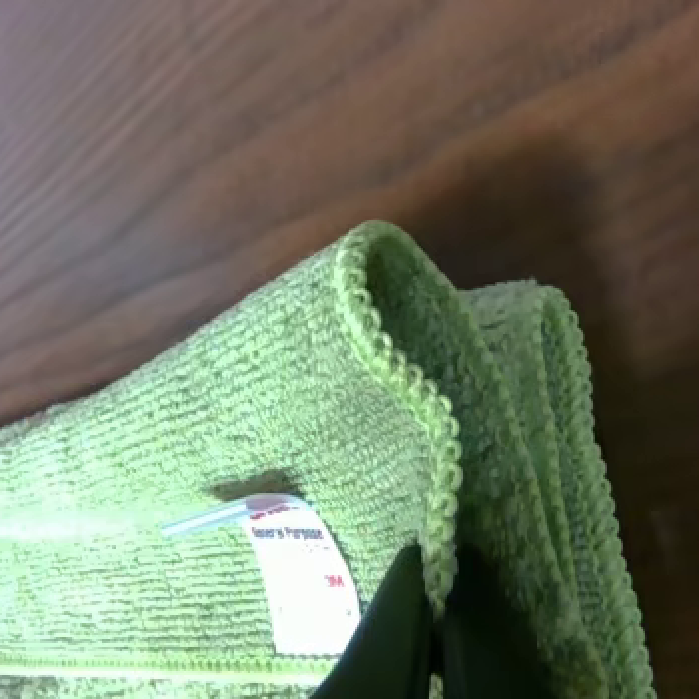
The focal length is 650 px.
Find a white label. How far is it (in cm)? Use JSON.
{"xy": [314, 606], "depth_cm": 12.5}
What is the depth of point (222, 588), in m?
0.138
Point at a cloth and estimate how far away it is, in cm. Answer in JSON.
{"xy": [52, 582], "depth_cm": 17.4}
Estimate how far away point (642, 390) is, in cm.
9.6
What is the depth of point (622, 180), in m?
0.100
